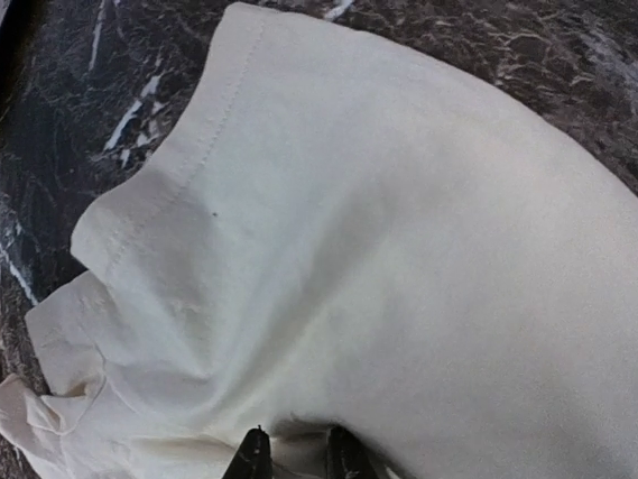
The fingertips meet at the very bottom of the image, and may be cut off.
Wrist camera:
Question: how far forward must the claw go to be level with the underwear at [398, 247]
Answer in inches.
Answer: approx. 0.7 in

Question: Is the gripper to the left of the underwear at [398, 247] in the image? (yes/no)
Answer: yes

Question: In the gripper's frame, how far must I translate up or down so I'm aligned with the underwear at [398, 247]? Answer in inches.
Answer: up 2.1 in

